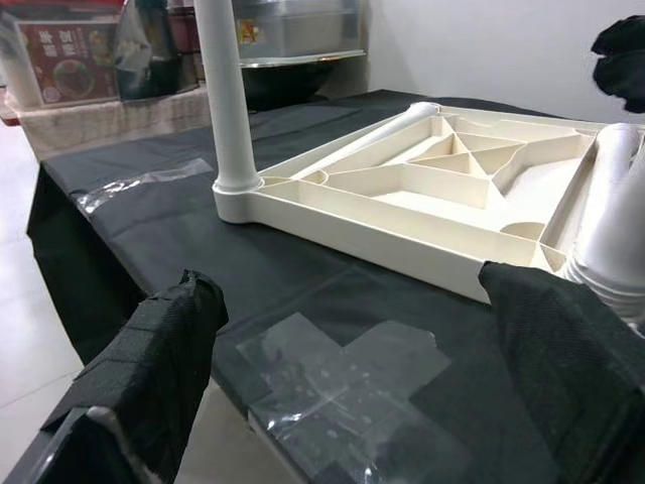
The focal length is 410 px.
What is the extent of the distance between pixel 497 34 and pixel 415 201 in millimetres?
579

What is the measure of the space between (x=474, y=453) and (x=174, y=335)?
194mm

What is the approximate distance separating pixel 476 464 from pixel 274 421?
0.11m

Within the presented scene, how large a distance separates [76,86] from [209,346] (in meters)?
1.19

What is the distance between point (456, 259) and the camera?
317 mm

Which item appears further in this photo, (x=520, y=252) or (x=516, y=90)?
(x=516, y=90)

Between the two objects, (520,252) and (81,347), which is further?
(81,347)

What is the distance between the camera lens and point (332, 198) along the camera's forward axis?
0.43 m

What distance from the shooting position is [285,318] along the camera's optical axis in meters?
0.31

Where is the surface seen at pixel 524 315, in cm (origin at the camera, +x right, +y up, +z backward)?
(4.0, -1.5, -8.4)

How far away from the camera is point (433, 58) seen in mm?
963

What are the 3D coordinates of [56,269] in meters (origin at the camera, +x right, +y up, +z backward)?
(-0.493, -0.055, -0.742)

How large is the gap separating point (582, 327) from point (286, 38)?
100.2 centimetres

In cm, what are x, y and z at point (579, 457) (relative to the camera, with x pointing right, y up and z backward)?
(4.2, -3.6, -6.8)

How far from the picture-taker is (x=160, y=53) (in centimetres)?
113.6

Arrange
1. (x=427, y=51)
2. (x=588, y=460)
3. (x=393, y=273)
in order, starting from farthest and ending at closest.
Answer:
(x=427, y=51)
(x=393, y=273)
(x=588, y=460)

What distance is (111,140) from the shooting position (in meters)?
1.08

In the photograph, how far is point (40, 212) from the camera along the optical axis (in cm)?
69.2

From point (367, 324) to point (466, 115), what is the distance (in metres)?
0.55

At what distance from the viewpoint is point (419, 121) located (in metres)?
0.68

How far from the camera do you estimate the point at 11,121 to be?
95.4 cm

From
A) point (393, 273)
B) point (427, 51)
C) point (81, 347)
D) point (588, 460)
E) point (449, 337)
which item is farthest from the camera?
point (427, 51)

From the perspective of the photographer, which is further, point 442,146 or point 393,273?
point 442,146
